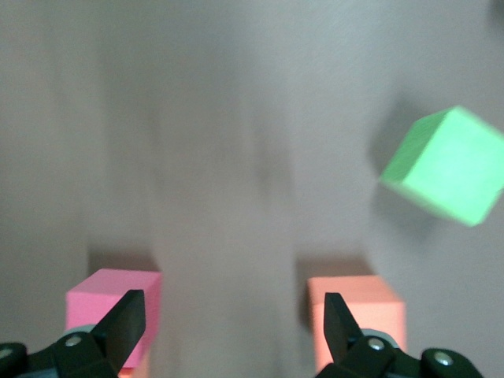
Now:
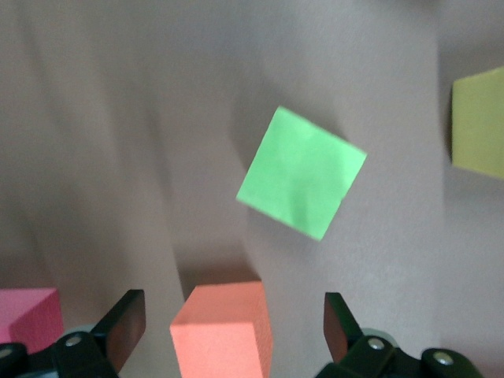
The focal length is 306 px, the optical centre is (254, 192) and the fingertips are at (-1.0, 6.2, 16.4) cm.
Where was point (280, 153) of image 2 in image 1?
[451, 145]
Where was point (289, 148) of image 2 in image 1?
[459, 142]
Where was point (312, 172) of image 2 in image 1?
[475, 164]
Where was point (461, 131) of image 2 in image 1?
out of view
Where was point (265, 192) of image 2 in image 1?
[434, 179]
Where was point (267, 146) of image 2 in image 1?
[439, 139]
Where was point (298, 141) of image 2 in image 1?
[468, 136]
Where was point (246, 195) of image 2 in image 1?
[416, 181]
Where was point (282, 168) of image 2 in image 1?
[450, 159]
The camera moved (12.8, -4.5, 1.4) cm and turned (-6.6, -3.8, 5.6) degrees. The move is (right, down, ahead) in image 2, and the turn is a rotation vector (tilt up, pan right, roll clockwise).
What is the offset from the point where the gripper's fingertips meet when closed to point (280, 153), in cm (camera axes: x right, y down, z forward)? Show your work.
In image 1: (451, 145)
Lens distortion: small
Corrected for the turn = (451, 145) rotated by (6.6, 3.8, -5.6) degrees = (480, 83)
Shift in x = 480 − 280 = 200 px
Pixels from centre = 480 − 254 = 226 px
Depth = (focal length × move right − pixels from centre × move ahead) / shift = (306 × 12.8 − 226 × 1.4) / 200 = (3916.8 − 316.4) / 200 = 3600.4 / 200 = 18.0 cm
Right of the camera = (x − centre x) × depth / focal length = (280 − 254) × 18.0 / 306 = 1.5 cm
Down from the camera = (y − centre y) × depth / focal length = (153 − 192) × 18.0 / 306 = -2.3 cm
Offset = (right, down, depth) − fingertips = (1.5, -2.3, 18.0) − (-1.0, 6.2, 16.4) = (2.5, -8.5, 1.6) cm
Would closing now pinch that exact spot? no
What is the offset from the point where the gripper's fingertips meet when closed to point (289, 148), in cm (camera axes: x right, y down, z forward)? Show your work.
In image 1: (459, 142)
Lens distortion: small
Corrected for the turn = (459, 142) rotated by (6.6, 3.8, -5.6) degrees = (489, 79)
Shift in x = 489 − 289 = 200 px
Pixels from centre = 489 − 254 = 235 px
Depth = (focal length × move right − pixels from centre × move ahead) / shift = (306 × 12.8 − 235 × 1.4) / 200 = (3916.8 − 329) / 200 = 3587.8 / 200 = 17.9 cm
Right of the camera = (x − centre x) × depth / focal length = (289 − 254) × 17.9 / 306 = 2.0 cm
Down from the camera = (y − centre y) × depth / focal length = (148 − 192) × 17.9 / 306 = -2.6 cm
Offset = (right, down, depth) − fingertips = (2.0, -2.6, 17.9) − (-1.0, 6.2, 16.4) = (3.0, -8.8, 1.5) cm
Would closing now pinch that exact spot? no
